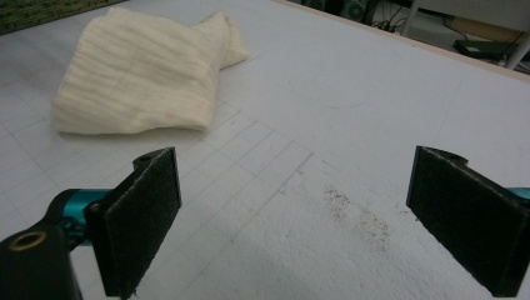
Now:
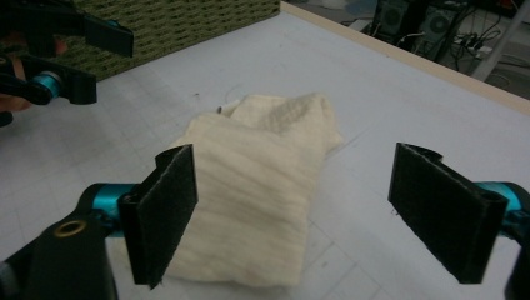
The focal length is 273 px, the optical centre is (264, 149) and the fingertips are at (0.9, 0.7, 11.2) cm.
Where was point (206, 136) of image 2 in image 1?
[123, 15]
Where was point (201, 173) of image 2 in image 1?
[121, 40]
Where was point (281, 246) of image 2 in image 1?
[192, 97]
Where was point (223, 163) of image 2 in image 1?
[138, 32]
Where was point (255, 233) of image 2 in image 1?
[171, 90]
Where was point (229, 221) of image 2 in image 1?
[149, 84]
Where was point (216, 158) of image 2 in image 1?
[133, 29]
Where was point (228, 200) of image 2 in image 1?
[145, 63]
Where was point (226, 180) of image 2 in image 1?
[142, 46]
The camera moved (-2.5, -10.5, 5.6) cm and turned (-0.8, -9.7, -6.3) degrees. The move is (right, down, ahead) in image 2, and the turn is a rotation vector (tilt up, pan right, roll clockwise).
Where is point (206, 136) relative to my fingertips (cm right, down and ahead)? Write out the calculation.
In image 1: (123, 15)
Lens distortion: small
Corrected for the turn = (123, 15) rotated by (0.8, 9.7, 6.3) degrees = (191, 8)
Disparity in y = 8 - 136 = -128 px
Pixels from centre = 8 - 149 = -141 px
Depth = (focal length * move down - pixels from centre * move ahead) / disparity = (273 * (-10.5) - (-141) * 5.6) / (-128) = (-2866.5 - (-789.6)) / (-128) = -2076.9 / (-128) = 16.2 cm
Right of the camera = (x - centre x) * depth / focal length = (206 - 264) * 16.2 / 273 = -3.4 cm
Down from the camera = (y - centre y) * depth / focal length = (136 - 149) * 16.2 / 273 = -0.8 cm
Offset = (right, down, depth) - fingertips = (-3.4, -0.8, 16.2) - (0.9, 0.7, 11.2) = (-4.3, -1.5, 5.0) cm
Between the fingers? no
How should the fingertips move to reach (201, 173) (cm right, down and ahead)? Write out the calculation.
In image 1: (121, 40)
Lens distortion: small
Corrected for the turn = (121, 40) rotated by (0.8, 9.7, 6.3) degrees = (187, 31)
Disparity in y = 31 - 173 = -142 px
Pixels from centre = 31 - 149 = -118 px
Depth = (focal length * move down - pixels from centre * move ahead) / disparity = (273 * (-10.5) - (-118) * 5.6) / (-142) = (-2866.5 - (-660.8)) / (-142) = -2205.7 / (-142) = 15.5 cm
Right of the camera = (x - centre x) * depth / focal length = (201 - 264) * 15.5 / 273 = -3.6 cm
Down from the camera = (y - centre y) * depth / focal length = (173 - 149) * 15.5 / 273 = 1.4 cm
Offset = (right, down, depth) - fingertips = (-3.6, 1.4, 15.5) - (0.9, 0.7, 11.2) = (-4.5, 0.7, 4.3) cm
Between the fingers? no
